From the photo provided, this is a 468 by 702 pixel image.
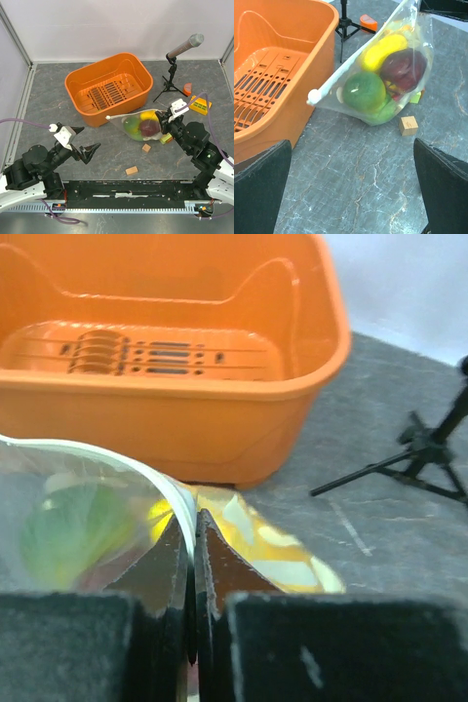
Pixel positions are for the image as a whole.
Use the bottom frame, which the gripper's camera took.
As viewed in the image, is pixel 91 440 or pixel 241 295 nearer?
pixel 91 440

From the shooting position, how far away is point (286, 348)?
1.668ft

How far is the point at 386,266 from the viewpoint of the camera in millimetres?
571

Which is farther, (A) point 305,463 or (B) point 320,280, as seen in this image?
(A) point 305,463

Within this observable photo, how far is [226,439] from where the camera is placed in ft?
1.143

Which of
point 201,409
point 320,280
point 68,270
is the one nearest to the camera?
point 201,409

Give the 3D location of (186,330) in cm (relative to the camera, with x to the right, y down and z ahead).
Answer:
(-6.3, -17.9, 54.8)

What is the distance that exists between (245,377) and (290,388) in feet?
0.726

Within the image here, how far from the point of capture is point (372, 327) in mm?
629

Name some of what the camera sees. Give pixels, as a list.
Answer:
- bag (68, 517)
- white strip (77, 445)

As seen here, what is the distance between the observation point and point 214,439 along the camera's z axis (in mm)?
348

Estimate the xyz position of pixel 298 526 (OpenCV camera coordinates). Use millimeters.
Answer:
(63, 58, 426)

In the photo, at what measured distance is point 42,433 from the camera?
34.0 centimetres

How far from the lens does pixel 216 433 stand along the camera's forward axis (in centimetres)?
34.0

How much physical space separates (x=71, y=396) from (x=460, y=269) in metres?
0.499

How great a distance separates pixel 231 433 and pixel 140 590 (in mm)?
268

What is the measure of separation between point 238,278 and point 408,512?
1.072 ft

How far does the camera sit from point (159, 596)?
75mm
